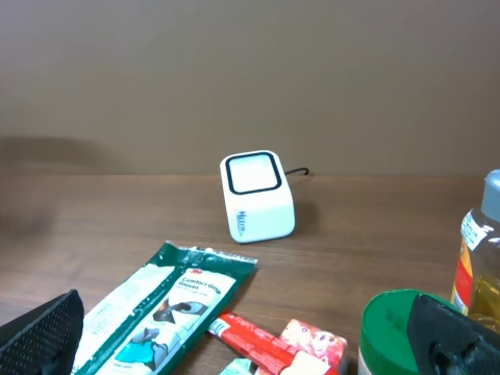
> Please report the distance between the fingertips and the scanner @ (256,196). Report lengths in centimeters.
34.8 cm
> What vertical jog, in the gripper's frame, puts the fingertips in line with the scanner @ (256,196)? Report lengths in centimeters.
down by 12.4 cm
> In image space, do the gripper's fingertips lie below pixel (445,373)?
no
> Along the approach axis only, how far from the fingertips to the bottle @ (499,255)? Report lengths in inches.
4.2 in
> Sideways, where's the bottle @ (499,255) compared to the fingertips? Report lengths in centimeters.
right by 16.2 cm
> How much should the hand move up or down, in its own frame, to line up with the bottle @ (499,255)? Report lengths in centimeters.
down by 5.8 cm
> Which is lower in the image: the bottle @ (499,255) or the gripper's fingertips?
the gripper's fingertips
